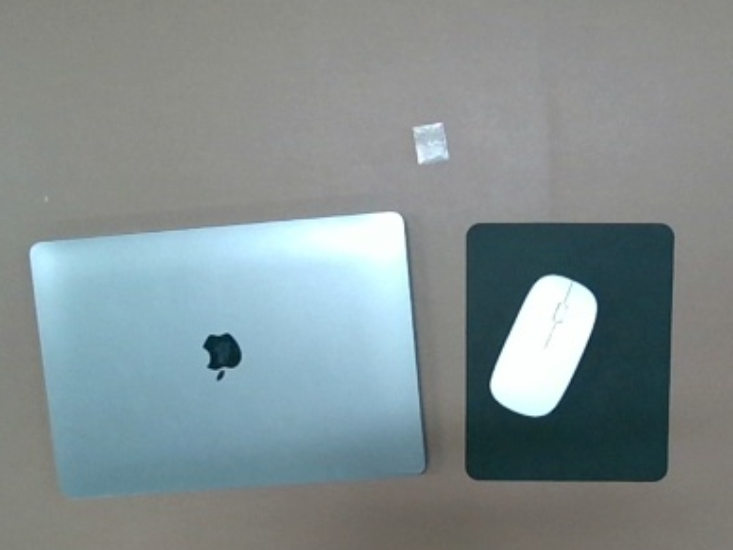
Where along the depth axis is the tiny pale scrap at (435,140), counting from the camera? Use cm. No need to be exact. Roughly 58 cm
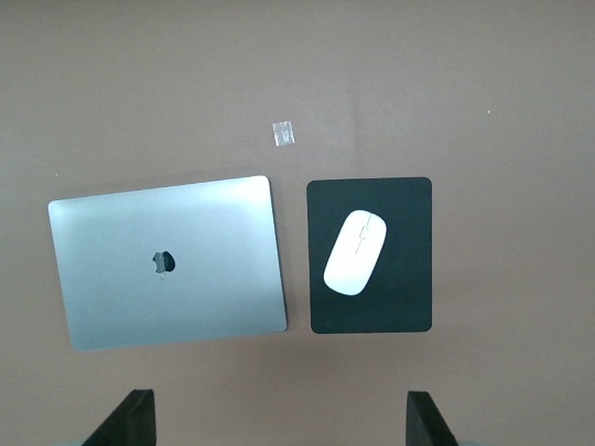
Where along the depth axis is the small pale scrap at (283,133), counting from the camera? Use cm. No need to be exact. Roughly 56 cm
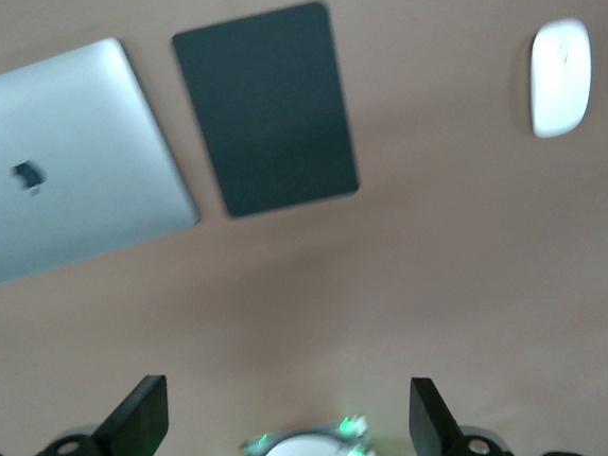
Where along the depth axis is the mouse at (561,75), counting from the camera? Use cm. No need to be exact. Roughly 43 cm
